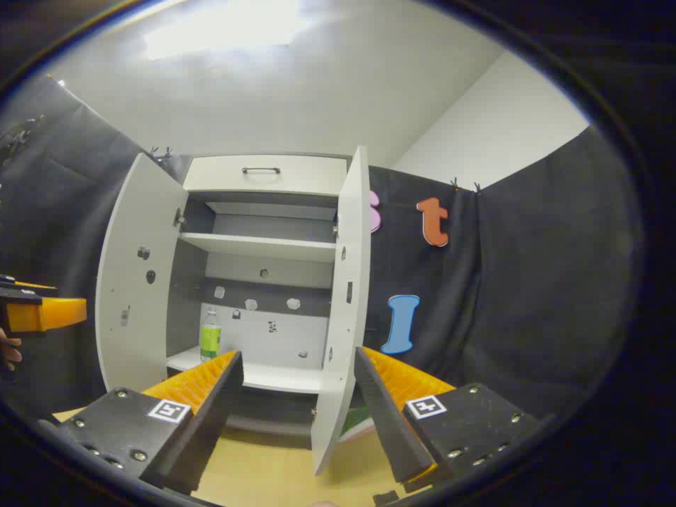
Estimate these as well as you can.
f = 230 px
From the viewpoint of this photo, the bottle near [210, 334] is 53 centimeters away.
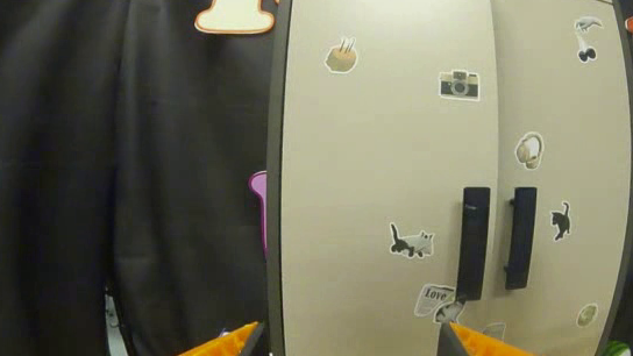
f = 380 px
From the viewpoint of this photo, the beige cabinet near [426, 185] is 41 centimeters away.
